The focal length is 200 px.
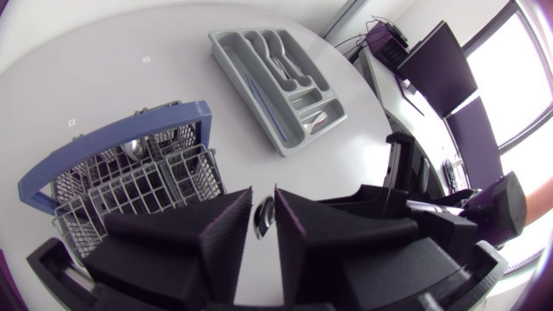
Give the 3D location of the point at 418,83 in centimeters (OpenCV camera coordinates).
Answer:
(91.8, -35.1, 90.3)

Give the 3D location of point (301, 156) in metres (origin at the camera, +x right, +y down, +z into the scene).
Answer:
(0.078, 0.037, 0.449)

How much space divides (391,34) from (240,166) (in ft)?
4.040

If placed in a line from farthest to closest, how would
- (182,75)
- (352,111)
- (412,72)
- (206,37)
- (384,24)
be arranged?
(384,24) → (412,72) → (352,111) → (206,37) → (182,75)

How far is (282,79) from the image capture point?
1.653 ft

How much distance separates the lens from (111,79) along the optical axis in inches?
12.58

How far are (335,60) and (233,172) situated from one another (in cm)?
66.2

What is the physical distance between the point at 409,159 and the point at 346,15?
0.831m

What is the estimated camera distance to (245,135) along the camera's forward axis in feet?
1.342

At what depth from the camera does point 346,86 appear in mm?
686

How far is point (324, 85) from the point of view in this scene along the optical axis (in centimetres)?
55.1

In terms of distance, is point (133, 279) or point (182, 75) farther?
point (182, 75)

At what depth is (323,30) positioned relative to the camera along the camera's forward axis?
80.2 cm

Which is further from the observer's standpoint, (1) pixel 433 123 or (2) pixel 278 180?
(1) pixel 433 123

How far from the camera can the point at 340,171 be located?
0.483 m

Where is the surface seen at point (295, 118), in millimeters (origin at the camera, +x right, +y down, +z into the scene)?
(62, -50, 438)

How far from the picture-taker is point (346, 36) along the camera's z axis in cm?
128.9

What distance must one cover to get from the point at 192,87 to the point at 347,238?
43.5 cm

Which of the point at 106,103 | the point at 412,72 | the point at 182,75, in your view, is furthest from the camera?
the point at 412,72

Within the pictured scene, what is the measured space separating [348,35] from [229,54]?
1233mm

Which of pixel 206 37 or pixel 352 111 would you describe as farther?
pixel 352 111

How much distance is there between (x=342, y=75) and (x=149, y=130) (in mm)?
747

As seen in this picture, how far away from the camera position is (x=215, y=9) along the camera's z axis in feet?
1.885
